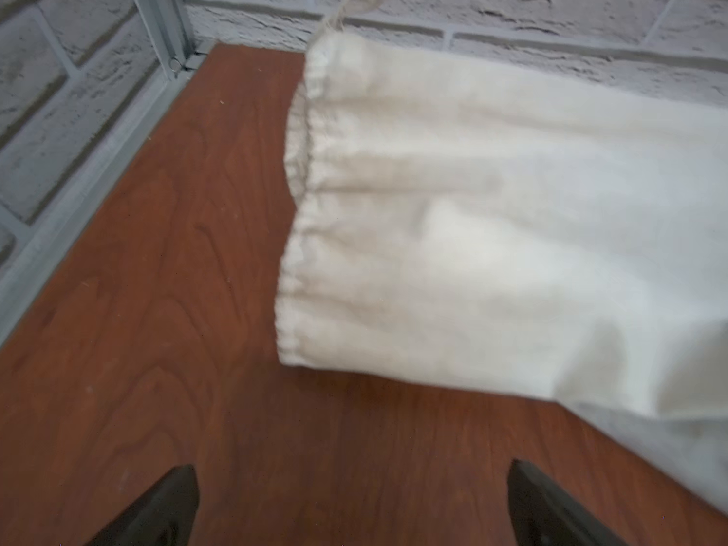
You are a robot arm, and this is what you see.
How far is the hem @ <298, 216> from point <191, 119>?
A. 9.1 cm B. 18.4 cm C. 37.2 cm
B
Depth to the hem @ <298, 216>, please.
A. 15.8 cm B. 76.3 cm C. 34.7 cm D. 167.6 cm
A
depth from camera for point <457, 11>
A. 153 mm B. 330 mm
B
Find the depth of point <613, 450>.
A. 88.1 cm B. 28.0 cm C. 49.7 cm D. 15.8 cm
D
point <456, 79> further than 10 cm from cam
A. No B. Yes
B
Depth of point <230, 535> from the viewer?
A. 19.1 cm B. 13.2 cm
B
